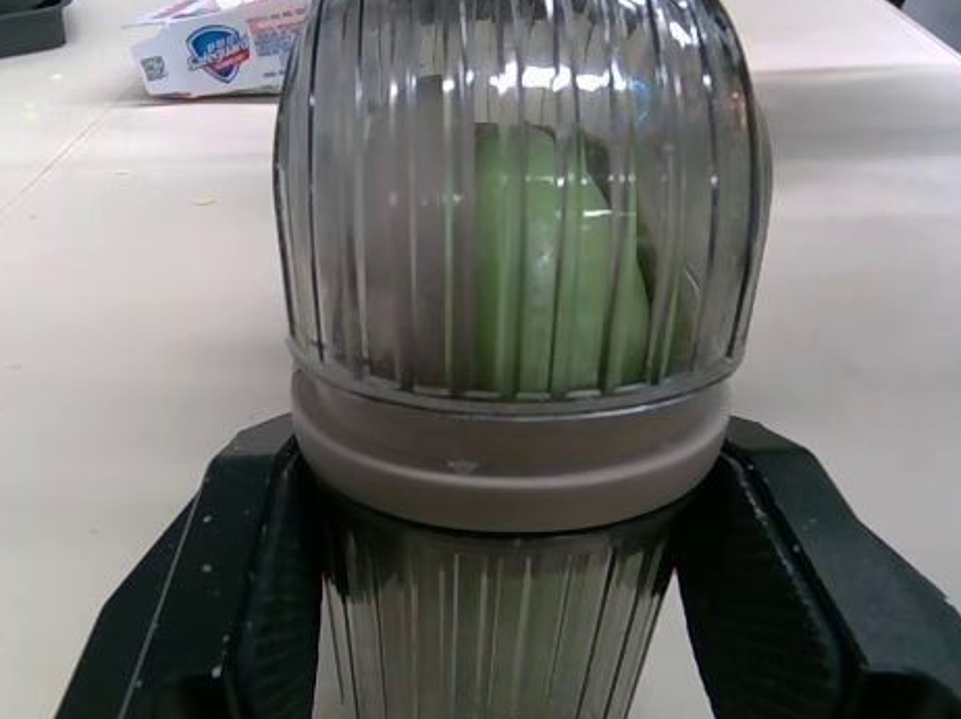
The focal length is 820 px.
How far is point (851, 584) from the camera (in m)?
0.062
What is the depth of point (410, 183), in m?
0.065
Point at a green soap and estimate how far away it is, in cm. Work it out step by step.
Position in the image: (541, 345)
Endpoints: (479, 260), (635, 260)
Size in the image = 635 - 479 = 156 px
True size ~ 1.3 cm
Depth = focal length * true size / size in the image = 820 * 1.3 / 156 = 6.8 cm
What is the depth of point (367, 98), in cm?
6.7
